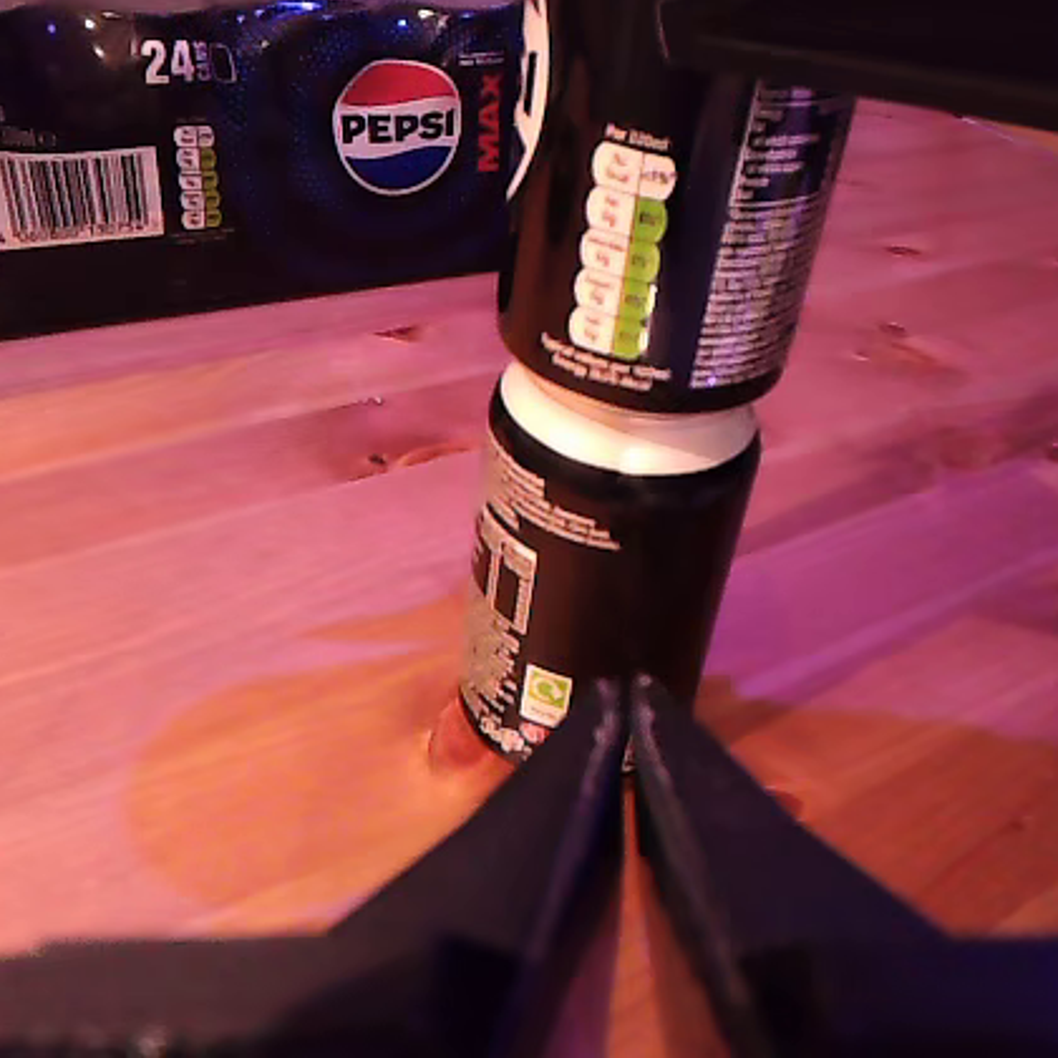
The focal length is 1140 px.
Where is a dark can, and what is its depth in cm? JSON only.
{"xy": [610, 510], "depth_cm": 23.5}
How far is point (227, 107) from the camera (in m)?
0.435
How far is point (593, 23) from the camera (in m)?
0.189
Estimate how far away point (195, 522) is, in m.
0.363
